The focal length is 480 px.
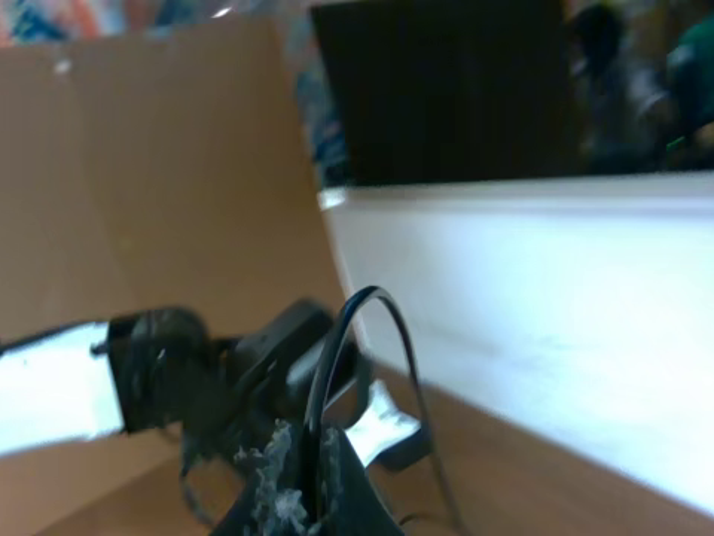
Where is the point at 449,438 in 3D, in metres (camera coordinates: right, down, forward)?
(0.152, 0.282, 0.813)

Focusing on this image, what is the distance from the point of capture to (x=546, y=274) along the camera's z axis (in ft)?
2.16

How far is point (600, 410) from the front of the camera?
2.195 feet

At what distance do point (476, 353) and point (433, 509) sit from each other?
264 mm

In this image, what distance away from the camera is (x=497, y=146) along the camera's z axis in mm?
1037

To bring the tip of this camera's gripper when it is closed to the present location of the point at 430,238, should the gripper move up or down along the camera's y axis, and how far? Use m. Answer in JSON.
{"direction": "up", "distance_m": 0.083}

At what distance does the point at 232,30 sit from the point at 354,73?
1.006 feet

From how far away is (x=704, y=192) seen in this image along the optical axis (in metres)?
0.49

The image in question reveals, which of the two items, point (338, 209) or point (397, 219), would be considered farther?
point (338, 209)

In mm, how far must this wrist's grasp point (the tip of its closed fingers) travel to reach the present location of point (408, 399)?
879

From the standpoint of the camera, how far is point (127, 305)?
0.82 m

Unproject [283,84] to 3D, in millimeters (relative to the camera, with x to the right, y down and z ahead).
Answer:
(-149, -370, 960)

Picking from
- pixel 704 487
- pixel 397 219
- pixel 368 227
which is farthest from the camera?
pixel 368 227

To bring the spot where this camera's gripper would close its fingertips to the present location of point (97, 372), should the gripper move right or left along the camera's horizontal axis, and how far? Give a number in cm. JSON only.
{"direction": "left", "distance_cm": 13.7}

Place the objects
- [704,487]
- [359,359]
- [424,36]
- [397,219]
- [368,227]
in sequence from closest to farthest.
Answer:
[359,359] < [704,487] < [397,219] < [368,227] < [424,36]

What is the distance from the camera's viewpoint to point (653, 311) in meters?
0.56

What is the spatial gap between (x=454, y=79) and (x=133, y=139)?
2.153ft

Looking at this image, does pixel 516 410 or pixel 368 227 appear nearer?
pixel 516 410

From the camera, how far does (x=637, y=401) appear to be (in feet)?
2.03

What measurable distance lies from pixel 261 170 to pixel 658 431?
0.76m

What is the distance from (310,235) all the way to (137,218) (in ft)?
1.20

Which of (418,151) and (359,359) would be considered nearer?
(359,359)

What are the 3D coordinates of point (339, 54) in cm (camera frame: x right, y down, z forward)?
(-4.0, -48.4, 108.9)

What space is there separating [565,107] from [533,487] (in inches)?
29.49

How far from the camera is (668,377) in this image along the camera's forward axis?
575mm

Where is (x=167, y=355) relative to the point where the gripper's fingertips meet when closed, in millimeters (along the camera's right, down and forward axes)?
(-102, 16, 178)

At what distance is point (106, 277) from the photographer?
792mm
